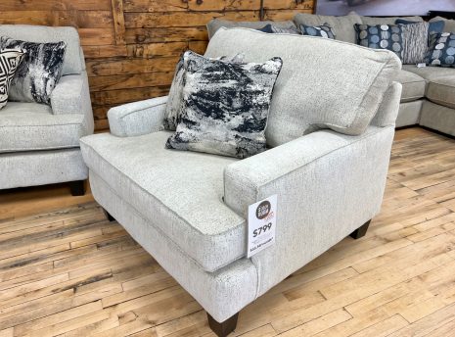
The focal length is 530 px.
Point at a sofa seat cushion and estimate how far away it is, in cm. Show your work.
Location: (171, 192)
Edges: (93, 135), (244, 251)
Apparent span = sqrt((244 - 93)**2 + (251 - 135)**2) = 190 px
Actual span ~ 71.1 cm
Distance from the camera = focal length * actual span / apparent span = 530 * 71.1 / 190 = 198.3 cm
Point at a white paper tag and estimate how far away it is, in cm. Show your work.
Location: (261, 224)
Edges: (251, 256), (268, 197)
Apparent span = sqrt((268 - 251)**2 + (256 - 197)**2) = 61 px
Actual span ~ 20.7 cm
Distance from the camera = focal length * actual span / apparent span = 530 * 20.7 / 61 = 179.9 cm
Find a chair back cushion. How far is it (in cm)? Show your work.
Location: (315, 79)
Edges: (207, 50), (382, 99)
Apparent span = sqrt((382 - 207)**2 + (99 - 50)**2) = 182 px
Actual span ~ 72.1 cm
Distance from the camera = focal length * actual span / apparent span = 530 * 72.1 / 182 = 210.0 cm
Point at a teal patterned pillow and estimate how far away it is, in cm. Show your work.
Location: (381, 37)
Edges: (355, 30), (402, 43)
Apparent span = sqrt((402 - 355)**2 + (43 - 30)**2) = 49 px
Actual span ~ 36.9 cm
Distance from the camera = focal length * actual span / apparent span = 530 * 36.9 / 49 = 399.1 cm
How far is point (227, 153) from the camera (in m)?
2.182
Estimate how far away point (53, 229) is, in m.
2.544
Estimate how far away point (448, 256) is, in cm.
235.4
